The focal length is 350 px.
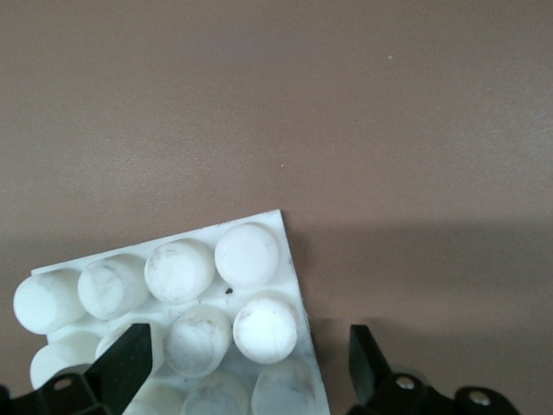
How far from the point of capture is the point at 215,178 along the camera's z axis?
165mm

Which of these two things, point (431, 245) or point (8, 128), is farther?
point (8, 128)

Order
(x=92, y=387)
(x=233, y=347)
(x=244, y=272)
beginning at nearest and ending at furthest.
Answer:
(x=92, y=387) → (x=244, y=272) → (x=233, y=347)

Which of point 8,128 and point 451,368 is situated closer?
point 451,368

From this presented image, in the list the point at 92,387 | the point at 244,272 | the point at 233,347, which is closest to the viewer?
the point at 92,387

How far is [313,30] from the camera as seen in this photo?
15.8 cm

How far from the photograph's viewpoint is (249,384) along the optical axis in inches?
6.41

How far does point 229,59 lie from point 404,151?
0.092 metres

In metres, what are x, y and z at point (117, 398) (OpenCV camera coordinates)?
(-0.055, 0.066, 0.119)

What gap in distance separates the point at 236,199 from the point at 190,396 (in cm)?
8.8

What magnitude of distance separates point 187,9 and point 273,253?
0.123 metres

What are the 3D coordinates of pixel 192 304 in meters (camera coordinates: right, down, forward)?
(-0.039, 0.045, 0.163)

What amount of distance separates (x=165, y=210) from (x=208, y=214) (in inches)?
0.83

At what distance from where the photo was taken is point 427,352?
6.12 inches

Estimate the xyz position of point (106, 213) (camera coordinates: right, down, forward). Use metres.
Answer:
(-0.085, 0.003, 0.171)

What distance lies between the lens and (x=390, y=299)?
15.7cm

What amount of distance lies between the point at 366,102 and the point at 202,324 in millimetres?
121

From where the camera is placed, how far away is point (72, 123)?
6.76 inches

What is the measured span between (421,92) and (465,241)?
0.227 feet

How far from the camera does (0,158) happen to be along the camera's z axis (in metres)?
0.176

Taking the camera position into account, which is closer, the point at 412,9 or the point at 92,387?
the point at 92,387

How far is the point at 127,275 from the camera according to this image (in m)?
0.149

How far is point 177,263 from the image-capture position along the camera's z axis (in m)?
0.143
